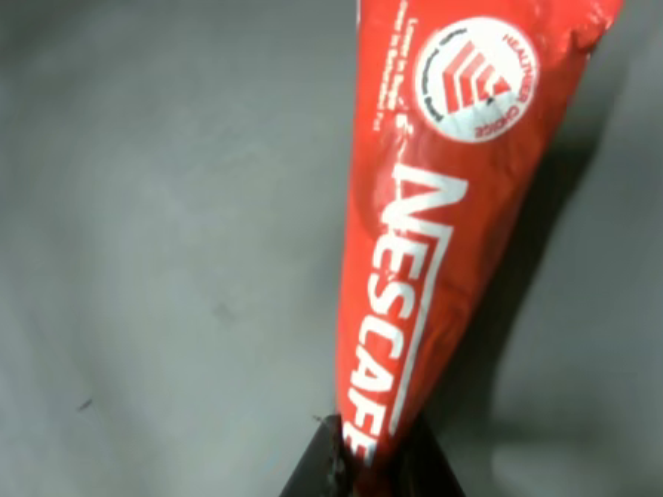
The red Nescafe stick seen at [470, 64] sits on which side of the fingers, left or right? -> right
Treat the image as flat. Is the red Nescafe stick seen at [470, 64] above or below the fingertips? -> above
